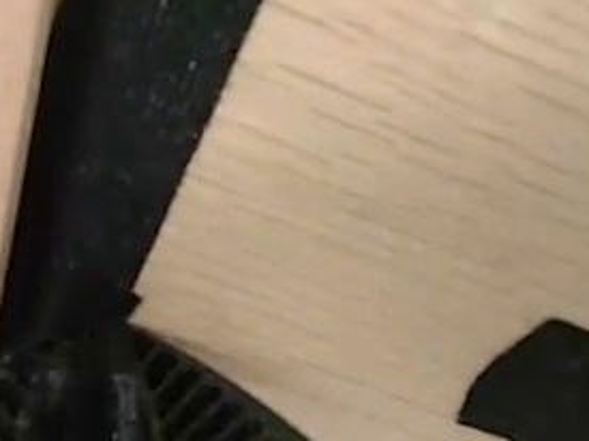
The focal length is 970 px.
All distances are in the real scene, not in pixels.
How far is the spot at pixel (208, 155) from the spot at pixel (335, 270)?
Answer:
2.1cm
How far is the spot at pixel (416, 350) from me, looking through this camera?
Answer:
12.1cm
How far is the spot at pixel (103, 155) to the spot at pixel (373, 204)?
Answer:
3.0cm
From where this photo was taken, how far away is the spot at pixel (341, 427)?
Answer:
12.6cm
